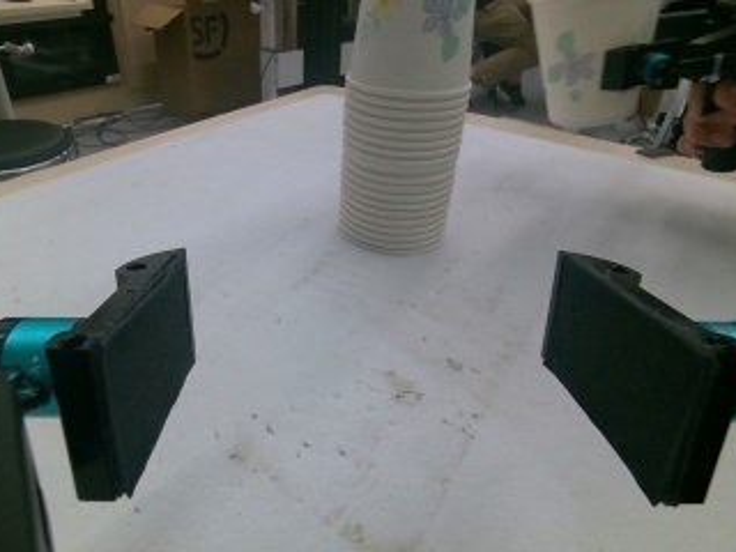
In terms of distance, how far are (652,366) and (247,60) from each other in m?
2.851

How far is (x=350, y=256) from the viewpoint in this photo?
1.036 feet

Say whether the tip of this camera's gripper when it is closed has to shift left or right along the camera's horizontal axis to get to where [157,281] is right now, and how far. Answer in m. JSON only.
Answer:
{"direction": "left", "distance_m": 0.038}

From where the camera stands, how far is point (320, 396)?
0.693ft

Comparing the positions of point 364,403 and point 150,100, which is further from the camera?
point 150,100

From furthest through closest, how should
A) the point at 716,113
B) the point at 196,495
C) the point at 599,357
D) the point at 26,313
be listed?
the point at 716,113 > the point at 26,313 > the point at 196,495 > the point at 599,357

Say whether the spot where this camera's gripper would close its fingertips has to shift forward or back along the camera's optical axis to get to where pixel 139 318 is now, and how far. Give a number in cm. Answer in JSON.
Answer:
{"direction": "back", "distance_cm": 3.6}

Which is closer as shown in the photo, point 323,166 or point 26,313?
point 26,313

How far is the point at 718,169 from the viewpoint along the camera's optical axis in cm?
37.0

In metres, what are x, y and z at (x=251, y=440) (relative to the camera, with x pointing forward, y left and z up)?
(0.188, 0.045, -0.063)

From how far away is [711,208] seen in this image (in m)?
0.441

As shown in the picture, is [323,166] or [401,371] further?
[323,166]

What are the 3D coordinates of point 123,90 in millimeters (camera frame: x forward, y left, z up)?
(2568, 1323, 1003)

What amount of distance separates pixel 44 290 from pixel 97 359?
236mm

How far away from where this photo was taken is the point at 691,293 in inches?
12.47

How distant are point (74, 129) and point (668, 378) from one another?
111.69 inches

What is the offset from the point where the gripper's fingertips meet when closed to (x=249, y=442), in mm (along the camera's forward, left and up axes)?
(74, 45, -57)

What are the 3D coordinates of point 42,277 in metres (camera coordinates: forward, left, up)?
(0.266, 0.185, -0.001)

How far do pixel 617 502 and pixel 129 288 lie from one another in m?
0.181

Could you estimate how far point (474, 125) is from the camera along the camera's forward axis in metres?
0.612

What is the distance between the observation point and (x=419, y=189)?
0.973 ft

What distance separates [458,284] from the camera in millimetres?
299

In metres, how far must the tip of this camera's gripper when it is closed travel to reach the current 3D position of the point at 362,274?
0.185

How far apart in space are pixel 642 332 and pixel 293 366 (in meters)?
0.166

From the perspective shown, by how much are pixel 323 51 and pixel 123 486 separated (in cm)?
169.6

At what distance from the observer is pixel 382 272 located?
0.988 feet

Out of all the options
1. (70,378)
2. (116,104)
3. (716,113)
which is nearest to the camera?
(70,378)
